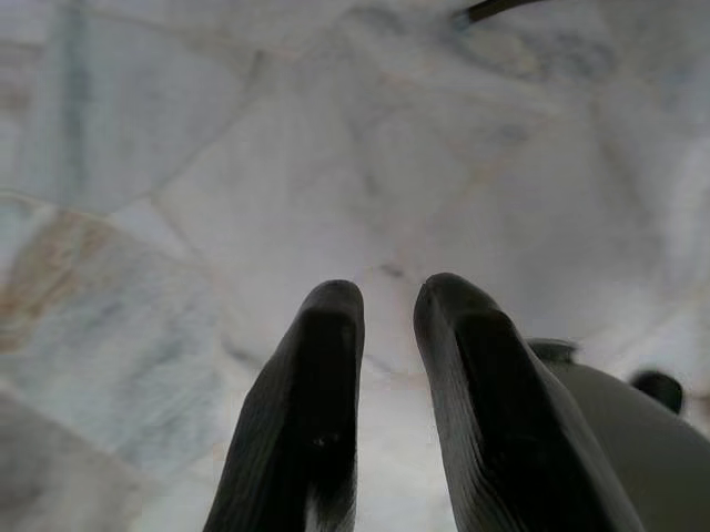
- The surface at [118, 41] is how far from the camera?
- 0.838 meters.
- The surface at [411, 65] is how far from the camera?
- 0.647 meters.
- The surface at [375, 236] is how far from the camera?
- 0.650 meters.
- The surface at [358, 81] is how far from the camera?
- 0.654 meters.
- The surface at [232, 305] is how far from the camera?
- 0.672 meters.
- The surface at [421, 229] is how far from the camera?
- 0.643 meters.
